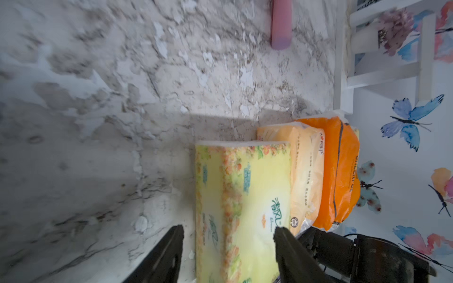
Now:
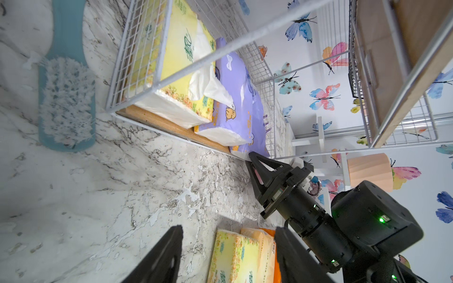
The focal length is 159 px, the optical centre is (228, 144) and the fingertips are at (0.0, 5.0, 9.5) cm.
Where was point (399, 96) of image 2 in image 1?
out of view
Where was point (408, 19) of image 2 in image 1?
out of view
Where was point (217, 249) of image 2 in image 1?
[199, 178]
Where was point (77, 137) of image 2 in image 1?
out of view
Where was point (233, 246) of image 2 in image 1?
[220, 173]
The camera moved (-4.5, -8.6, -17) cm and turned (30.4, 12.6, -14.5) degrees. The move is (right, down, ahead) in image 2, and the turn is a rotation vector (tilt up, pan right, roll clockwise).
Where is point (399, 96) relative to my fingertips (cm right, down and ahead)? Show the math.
In image 1: out of view, so can't triangulate
Estimated depth ≈ 12.9 cm
Right of the camera ≈ 13.9 cm
Down from the camera ≈ -3.7 cm
From the fingertips = (right, down, depth) - fingertips = (13.9, -3.7, 12.9) - (0.0, 5.0, 9.5) = (13.9, -8.7, 3.4) cm
Would closing now pinch that exact spot? no
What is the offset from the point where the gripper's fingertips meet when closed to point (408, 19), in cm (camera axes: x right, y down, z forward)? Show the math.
In image 1: out of view, so can't triangulate
Estimated depth ≈ 11.5 cm
Right of the camera ≈ 13.0 cm
Down from the camera ≈ -8.5 cm
From the fingertips = (right, down, depth) - fingertips = (13.0, -8.5, 11.5) - (0.0, 5.0, 9.5) = (13.0, -13.5, 2.0) cm
Would closing now pinch that exact spot? no
